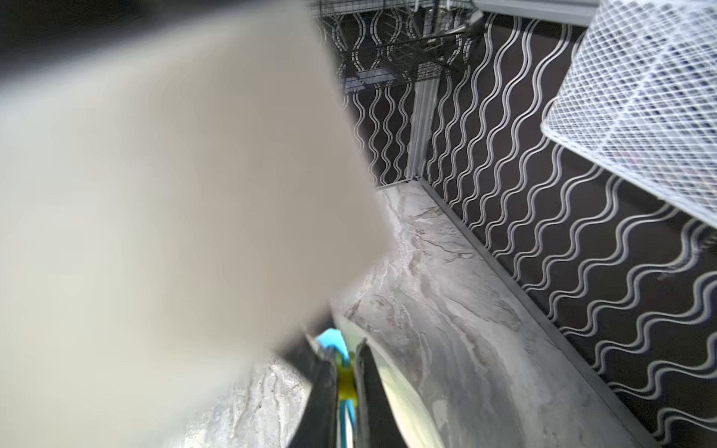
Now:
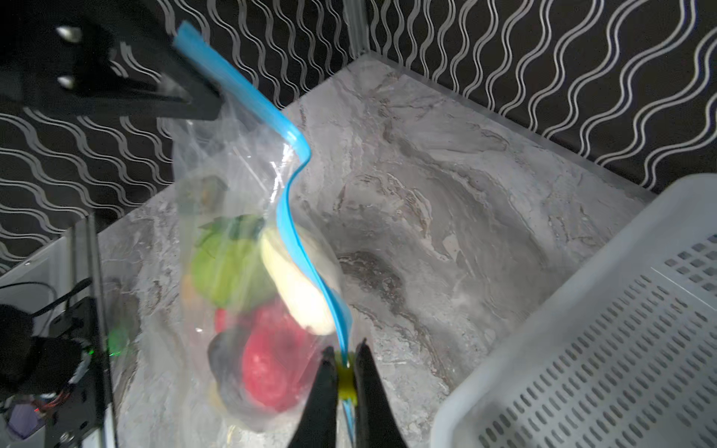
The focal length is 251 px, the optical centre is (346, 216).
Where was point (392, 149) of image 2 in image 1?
[413, 282]
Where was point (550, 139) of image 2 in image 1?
[566, 337]
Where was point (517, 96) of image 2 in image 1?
[541, 283]
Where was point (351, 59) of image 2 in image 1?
[404, 179]
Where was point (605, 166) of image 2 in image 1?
[617, 394]
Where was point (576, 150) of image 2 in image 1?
[590, 362]
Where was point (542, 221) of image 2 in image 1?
[537, 430]
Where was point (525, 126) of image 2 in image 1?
[544, 312]
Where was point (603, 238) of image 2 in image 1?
out of view
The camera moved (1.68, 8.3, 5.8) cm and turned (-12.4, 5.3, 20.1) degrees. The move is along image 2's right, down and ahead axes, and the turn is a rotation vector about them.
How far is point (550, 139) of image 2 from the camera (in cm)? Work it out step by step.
Match in image 1: (566, 337)
Lens distortion: small, but non-square pixels can throw off triangulation
Depth by eye ≈ 42.1 cm
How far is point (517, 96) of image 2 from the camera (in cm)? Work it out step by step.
Match in image 1: (541, 283)
Lens distortion: small, but non-square pixels can throw off triangulation
Depth by eye ≈ 42.9 cm
